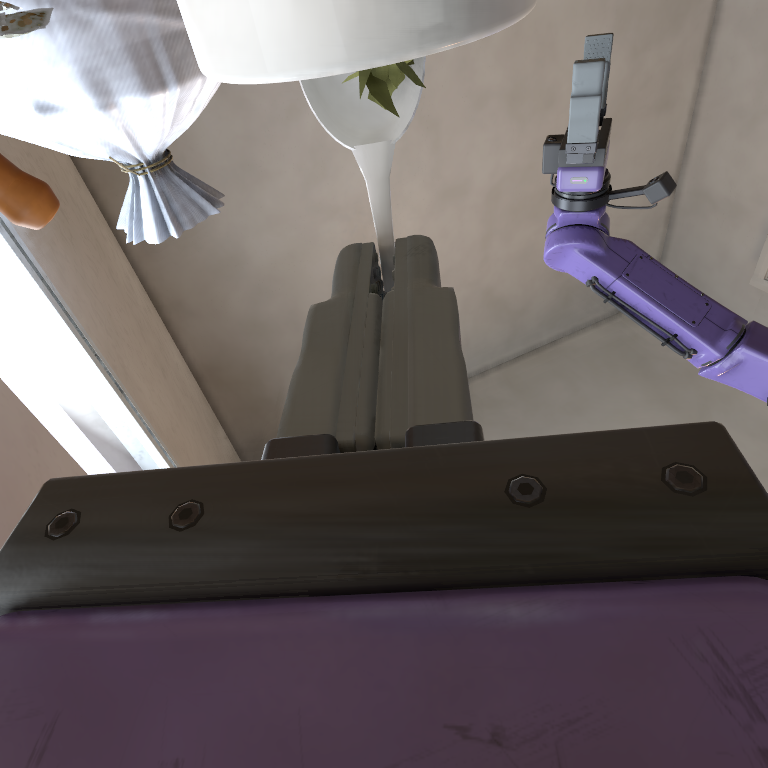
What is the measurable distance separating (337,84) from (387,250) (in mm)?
44

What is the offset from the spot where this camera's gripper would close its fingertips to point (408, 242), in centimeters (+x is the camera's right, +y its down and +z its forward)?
(0.4, -0.8, -1.4)

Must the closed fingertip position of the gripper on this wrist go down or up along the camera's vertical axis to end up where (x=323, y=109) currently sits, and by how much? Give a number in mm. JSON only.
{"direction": "up", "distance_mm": 42}

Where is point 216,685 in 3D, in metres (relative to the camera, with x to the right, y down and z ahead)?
(-0.016, 0.029, 0.050)

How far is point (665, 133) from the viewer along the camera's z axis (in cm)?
243.8

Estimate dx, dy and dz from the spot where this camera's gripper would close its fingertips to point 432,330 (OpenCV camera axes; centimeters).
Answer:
(0.7, 1.9, -4.6)

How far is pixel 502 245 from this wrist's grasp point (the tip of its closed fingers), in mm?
2437

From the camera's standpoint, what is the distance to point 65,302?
952 millimetres

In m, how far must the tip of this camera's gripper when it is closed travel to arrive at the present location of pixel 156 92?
0.70

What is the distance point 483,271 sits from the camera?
2.48 meters

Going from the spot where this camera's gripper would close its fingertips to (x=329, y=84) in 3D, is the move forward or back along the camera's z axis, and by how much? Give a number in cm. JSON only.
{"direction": "back", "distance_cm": 1.8}

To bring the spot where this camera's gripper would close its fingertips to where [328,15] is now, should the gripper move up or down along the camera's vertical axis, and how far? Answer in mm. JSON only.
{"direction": "up", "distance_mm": 35}

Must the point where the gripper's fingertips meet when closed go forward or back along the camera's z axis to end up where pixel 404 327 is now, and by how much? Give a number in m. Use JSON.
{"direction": "back", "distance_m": 0.042}

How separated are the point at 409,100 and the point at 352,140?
0.02 metres

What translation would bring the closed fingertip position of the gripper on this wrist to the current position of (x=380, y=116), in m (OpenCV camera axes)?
(-0.003, -0.041, -0.015)

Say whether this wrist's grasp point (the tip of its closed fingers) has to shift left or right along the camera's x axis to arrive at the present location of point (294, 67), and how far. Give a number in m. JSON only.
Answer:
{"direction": "left", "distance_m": 0.019}

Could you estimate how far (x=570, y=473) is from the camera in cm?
6.2

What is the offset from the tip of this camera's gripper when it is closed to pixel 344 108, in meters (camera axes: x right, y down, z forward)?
(-0.013, -0.043, -0.015)

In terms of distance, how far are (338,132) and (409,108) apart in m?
0.02

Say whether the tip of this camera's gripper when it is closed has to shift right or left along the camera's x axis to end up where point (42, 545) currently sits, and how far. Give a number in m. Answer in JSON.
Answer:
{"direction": "left", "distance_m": 0.047}
